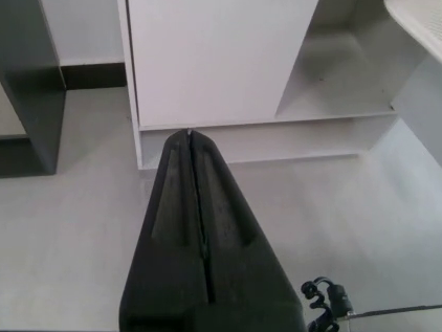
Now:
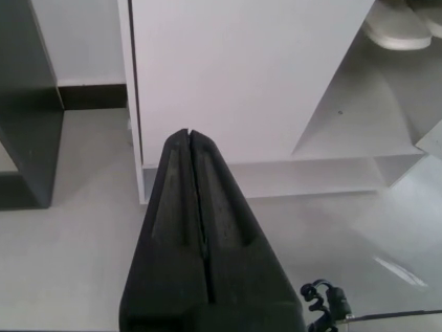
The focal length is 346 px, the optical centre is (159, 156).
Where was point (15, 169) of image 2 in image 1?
[24, 132]
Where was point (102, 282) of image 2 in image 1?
[104, 238]
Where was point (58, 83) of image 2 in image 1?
[60, 62]
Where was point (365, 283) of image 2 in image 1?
[347, 234]
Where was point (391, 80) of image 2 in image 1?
[366, 49]
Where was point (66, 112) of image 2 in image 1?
[68, 92]
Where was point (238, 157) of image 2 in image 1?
[226, 118]
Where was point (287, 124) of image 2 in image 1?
[268, 82]
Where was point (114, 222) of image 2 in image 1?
[115, 186]
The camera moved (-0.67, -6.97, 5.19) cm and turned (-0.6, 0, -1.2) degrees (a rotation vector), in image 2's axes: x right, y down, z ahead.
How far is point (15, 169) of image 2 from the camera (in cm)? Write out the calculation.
Match in image 1: (24, 132)
Lens distortion: small
Without the rotation = (24, 132) rotated by (0.6, 0, 1.2) degrees = (24, 126)
Parallax in y = 126 − 169 = -43 px
Pixels from centre = 126 − 156 = -30 px
Depth = (focal length × move down − pixels from centre × move ahead) ÷ parallax = (346 × (-6.97) − (-30) × 5.19) ÷ (-43) = (-2411.62 − (-155.7)) ÷ (-43) = -2255.92 ÷ (-43) = 52.5 cm
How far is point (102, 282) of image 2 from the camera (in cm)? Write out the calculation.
Match in image 1: (104, 238)
Lens distortion: small
Without the rotation = (104, 238) rotated by (0.6, 0, 1.2) degrees = (102, 233)
Parallax in y = 233 − 282 = -49 px
Pixels from centre = 233 − 156 = 77 px
Depth = (focal length × move down − pixels from centre × move ahead) ÷ parallax = (346 × (-6.97) − 77 × 5.19) ÷ (-49) = (-2411.62 − 399.63) ÷ (-49) = -2811.25 ÷ (-49) = 57.4 cm
